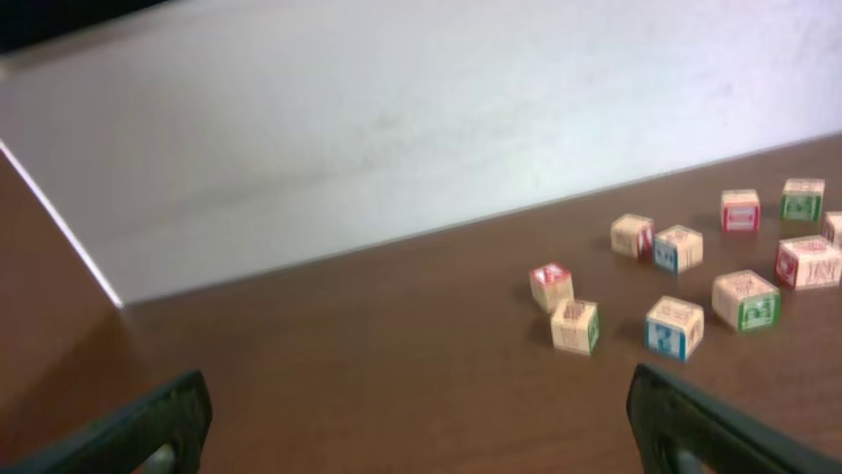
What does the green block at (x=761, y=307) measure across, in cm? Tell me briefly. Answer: Maybe 2.9 centimeters.
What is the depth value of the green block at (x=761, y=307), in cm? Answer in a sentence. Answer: That's 32.2 centimeters.
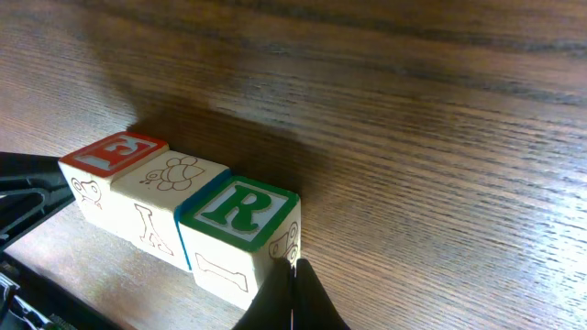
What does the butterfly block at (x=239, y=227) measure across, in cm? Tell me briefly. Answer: Maybe 4.2 centimeters.
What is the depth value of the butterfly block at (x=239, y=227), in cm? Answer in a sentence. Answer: That's 8.7 centimeters.
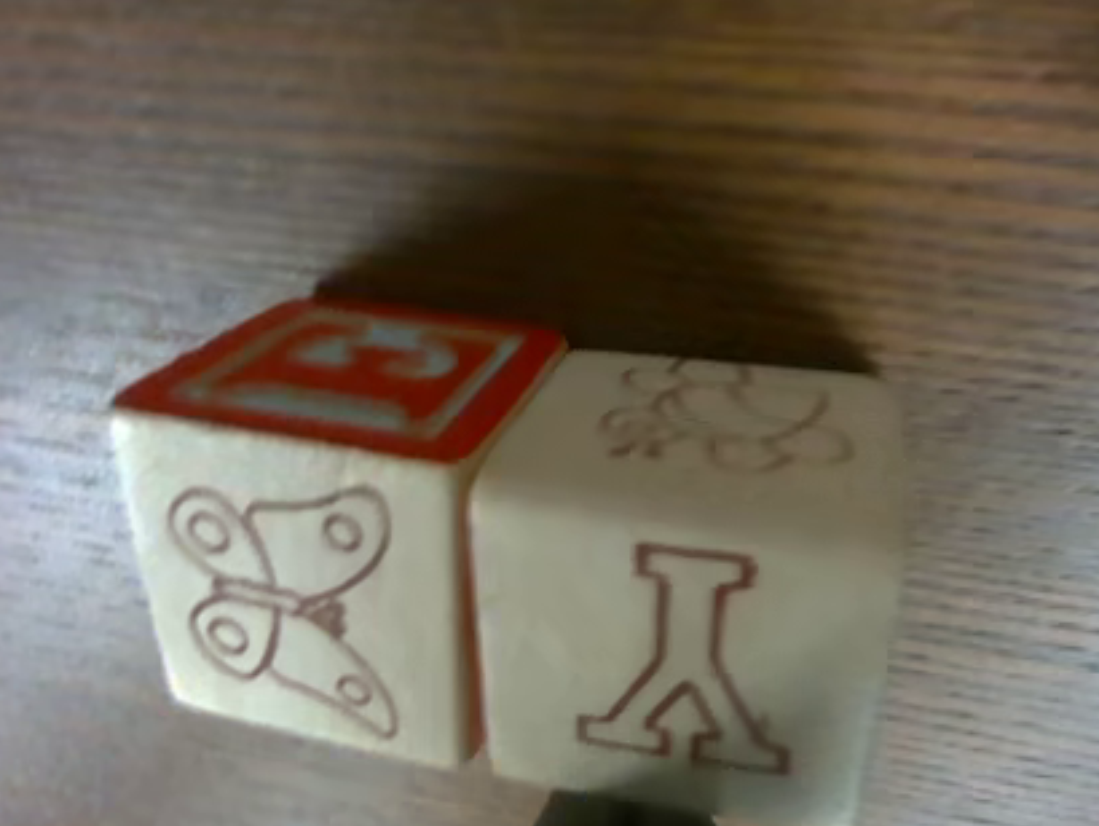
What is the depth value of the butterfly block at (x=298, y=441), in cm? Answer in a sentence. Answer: That's 6.3 centimeters.
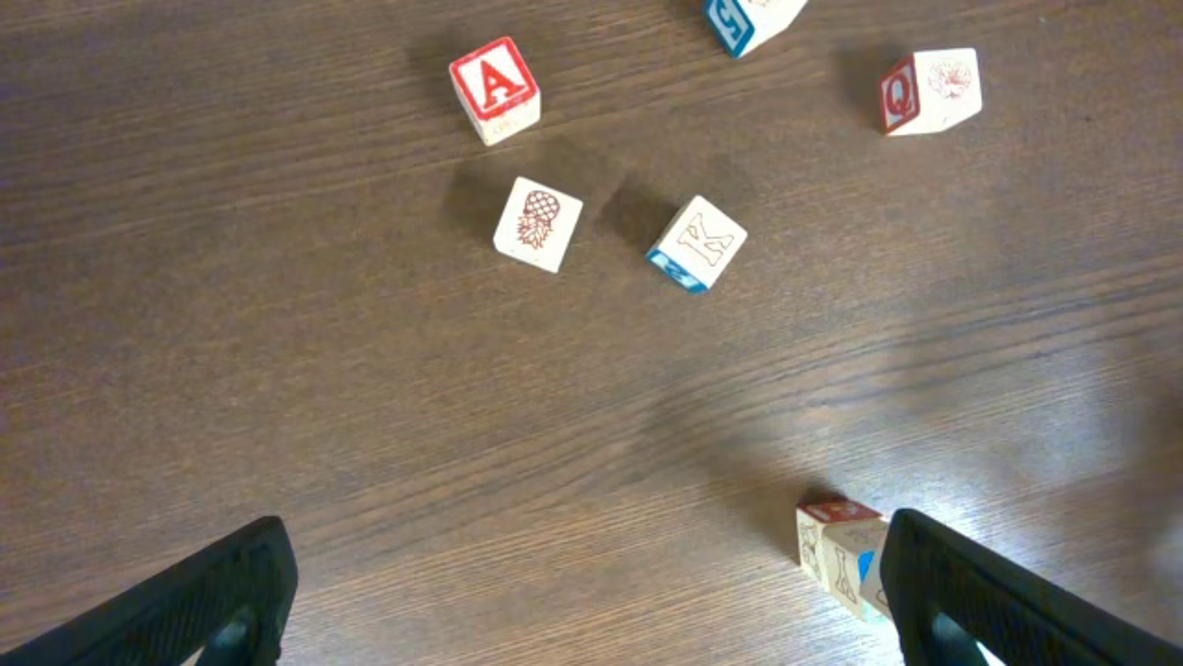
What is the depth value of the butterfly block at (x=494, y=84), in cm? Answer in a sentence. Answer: That's 26.1 centimeters.
